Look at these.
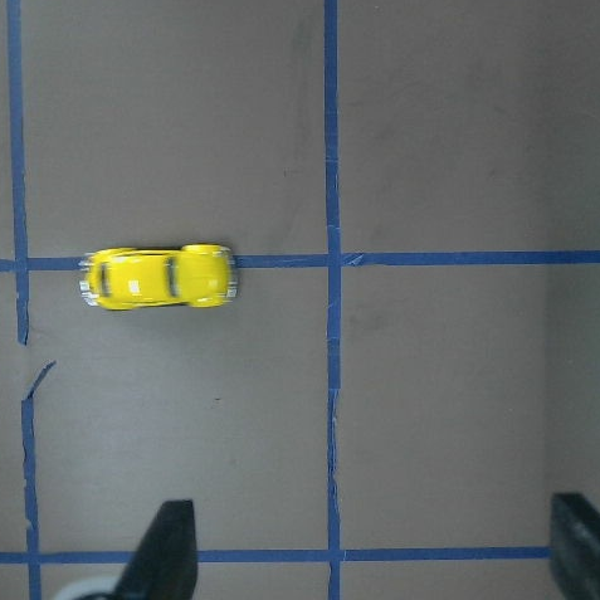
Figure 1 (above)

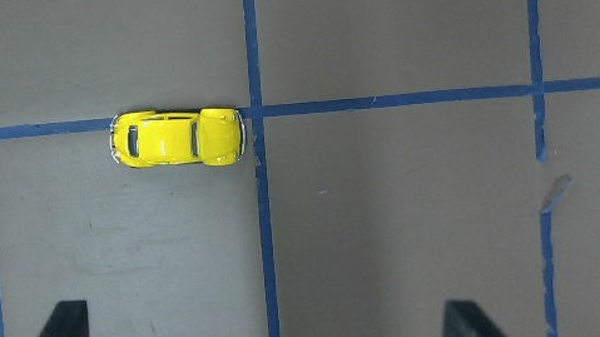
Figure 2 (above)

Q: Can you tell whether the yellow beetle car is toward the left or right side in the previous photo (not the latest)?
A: left
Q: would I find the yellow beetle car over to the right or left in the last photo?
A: left
